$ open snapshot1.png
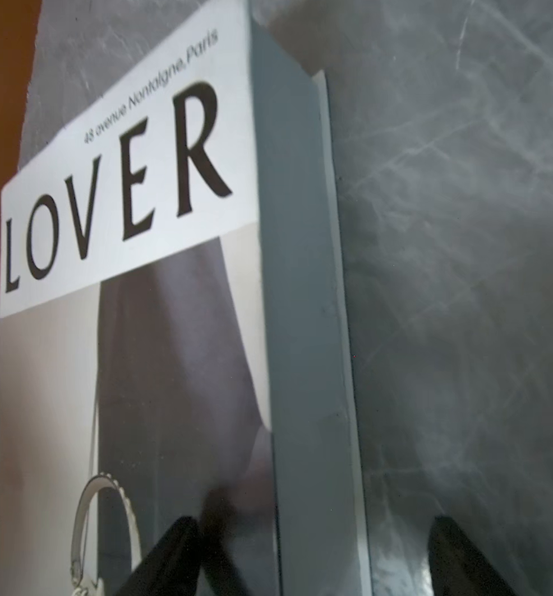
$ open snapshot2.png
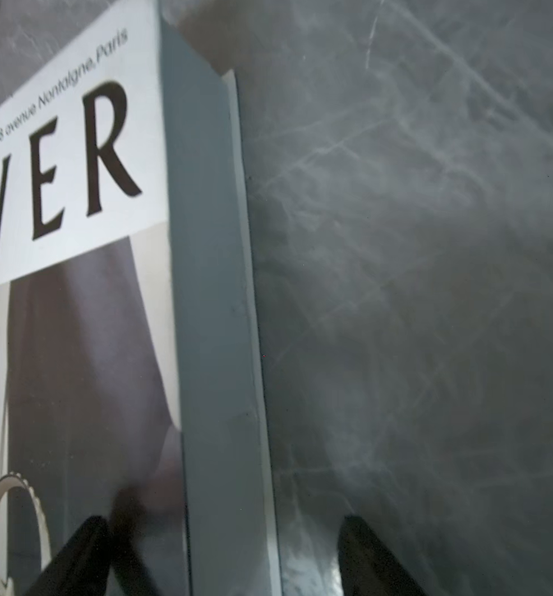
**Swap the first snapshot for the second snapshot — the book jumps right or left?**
left

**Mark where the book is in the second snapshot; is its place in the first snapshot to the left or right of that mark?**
right

